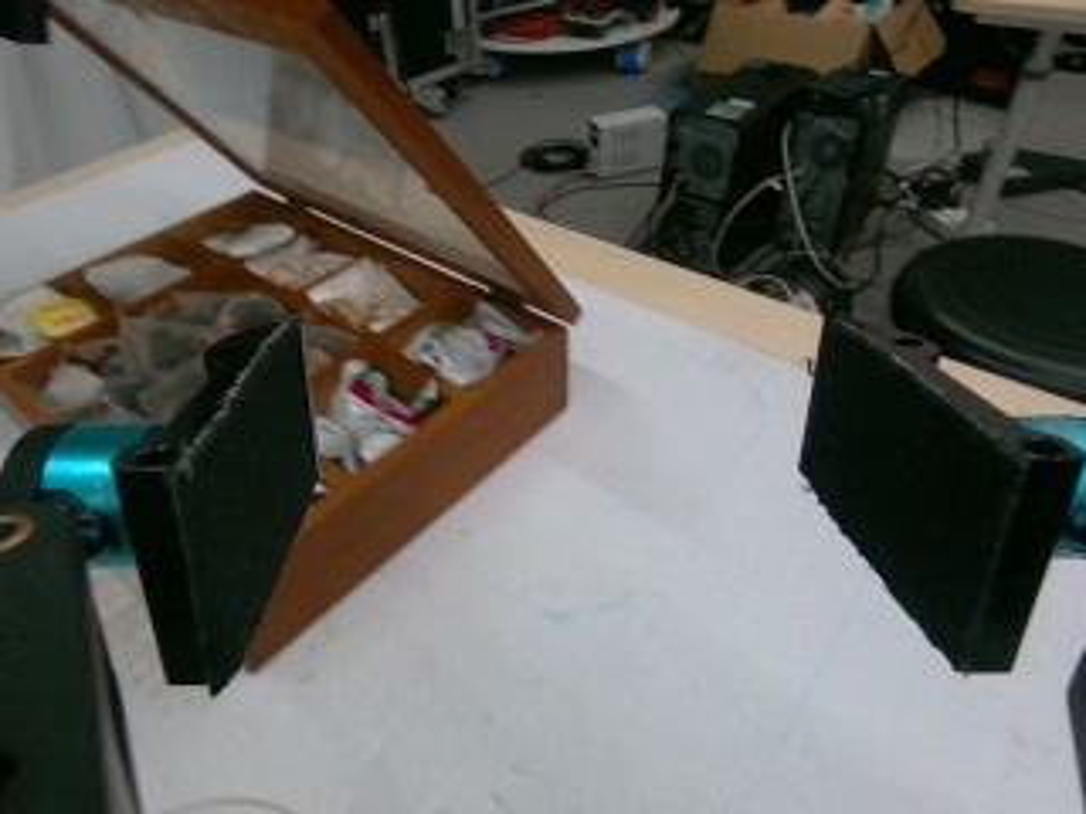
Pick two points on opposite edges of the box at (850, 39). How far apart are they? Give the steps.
Actual size ≈ 73.6 cm
Opposite edges: (704, 39), (945, 39)
Size in pixels = 945 − 704 = 241 px
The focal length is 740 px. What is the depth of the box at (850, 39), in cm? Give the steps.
Distance = focal length × actual size / size in pixels = 740 × 73.6 / 241 = 226.0 cm
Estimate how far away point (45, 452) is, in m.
0.083
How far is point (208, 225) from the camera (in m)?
0.459
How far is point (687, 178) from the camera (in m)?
1.603
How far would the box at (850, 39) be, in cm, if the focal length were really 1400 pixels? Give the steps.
Distance = focal length × actual size / size in pixels = 1400 × 73.6 / 241 = 427.6 cm
